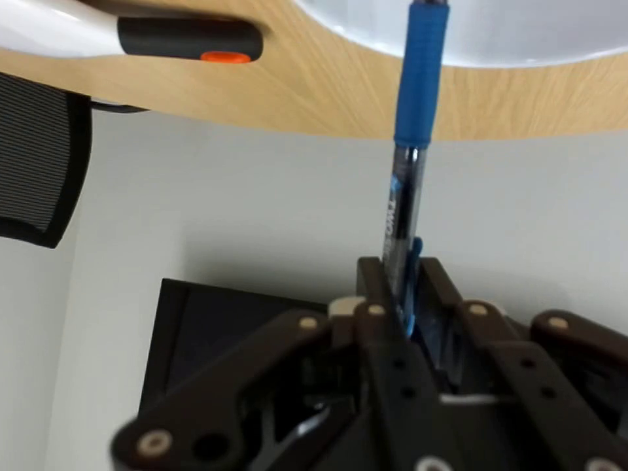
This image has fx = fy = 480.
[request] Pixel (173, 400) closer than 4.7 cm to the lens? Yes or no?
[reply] No
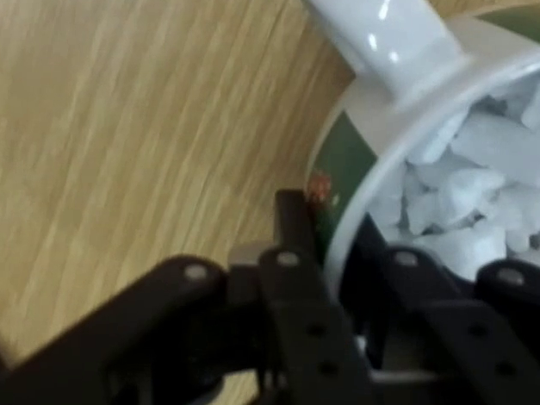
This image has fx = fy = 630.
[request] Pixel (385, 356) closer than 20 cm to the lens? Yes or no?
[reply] Yes
